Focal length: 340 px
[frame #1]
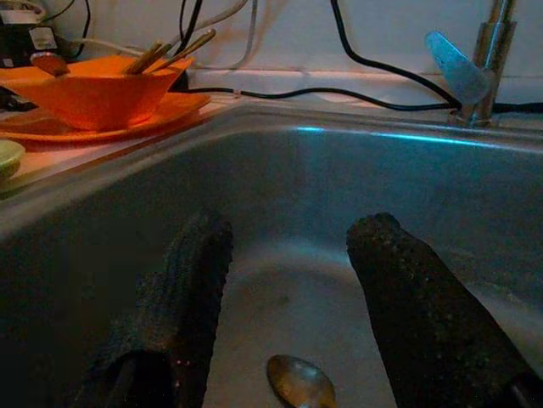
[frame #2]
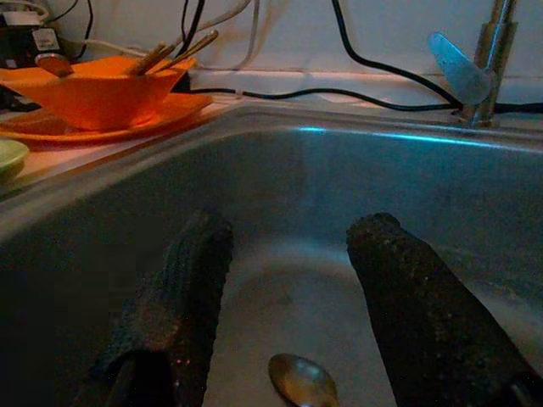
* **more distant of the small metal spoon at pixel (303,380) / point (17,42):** Point (17,42)
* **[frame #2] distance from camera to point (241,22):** 44.4 centimetres
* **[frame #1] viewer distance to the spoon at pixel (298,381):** 28.7 centimetres
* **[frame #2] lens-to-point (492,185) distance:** 29.7 centimetres
